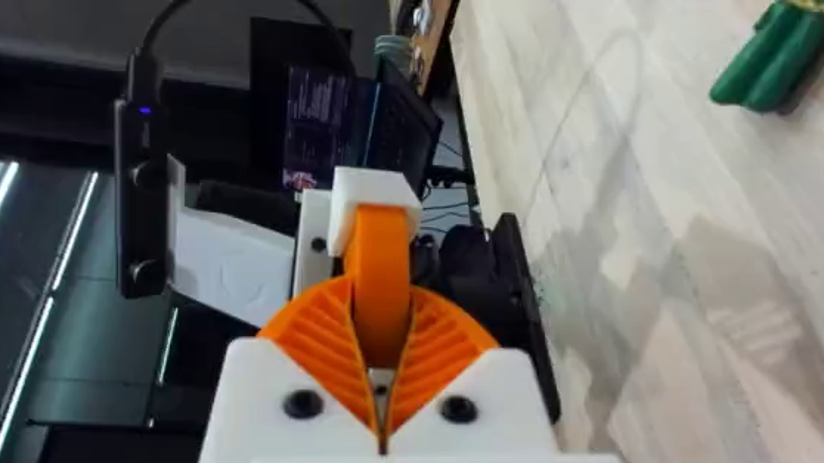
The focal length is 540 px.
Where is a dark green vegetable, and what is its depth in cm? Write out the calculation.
Position in the image: (776, 59)
Edges: (751, 36), (808, 76)
Size in the image = √((808 - 751)² + (76 - 36)²) = 70 px
Physical size ≈ 2.8 cm
Depth = focal length × physical size / size in the image = 540 × 2.8 / 70 = 21.6 cm
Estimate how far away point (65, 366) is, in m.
2.708
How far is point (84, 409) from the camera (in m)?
2.634
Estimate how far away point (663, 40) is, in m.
0.313
